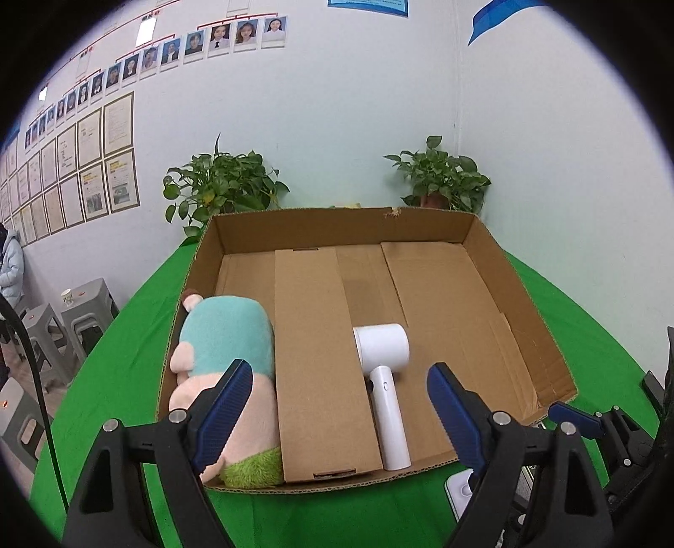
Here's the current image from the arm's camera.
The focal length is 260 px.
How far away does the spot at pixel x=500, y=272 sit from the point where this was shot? approx. 34.5 centimeters
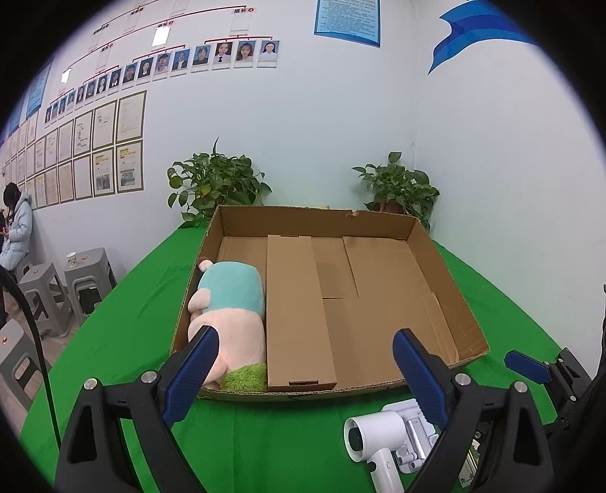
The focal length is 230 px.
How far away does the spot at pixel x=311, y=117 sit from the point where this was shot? approx. 103.4 centimeters
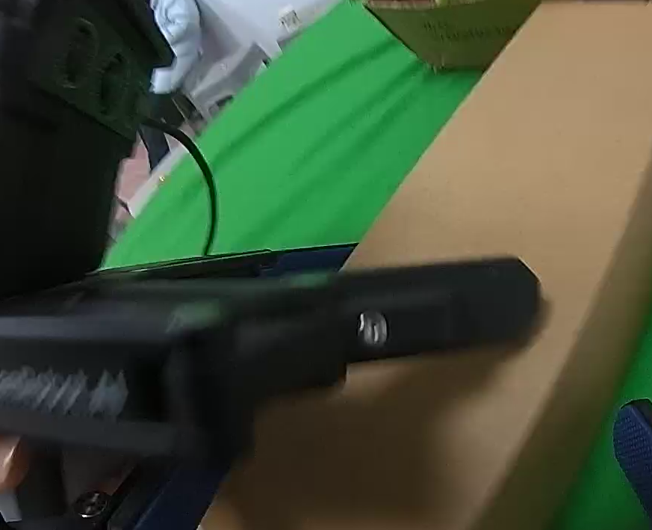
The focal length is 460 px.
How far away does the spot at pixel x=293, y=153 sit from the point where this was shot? approx. 36.8 centimeters
